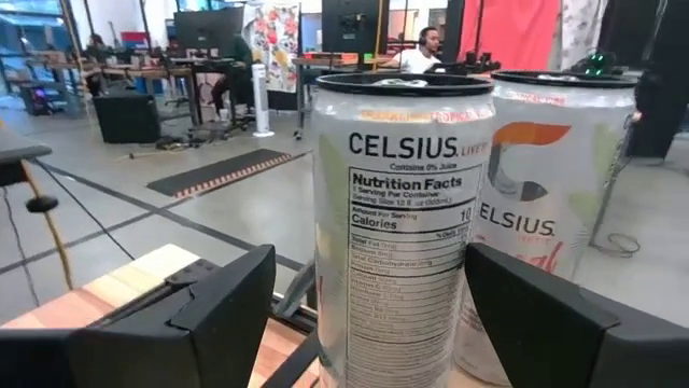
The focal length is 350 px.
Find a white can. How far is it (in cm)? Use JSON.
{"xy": [401, 225], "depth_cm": 9.5}
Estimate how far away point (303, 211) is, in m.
2.568
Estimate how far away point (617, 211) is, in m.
2.625
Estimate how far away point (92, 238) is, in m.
2.175
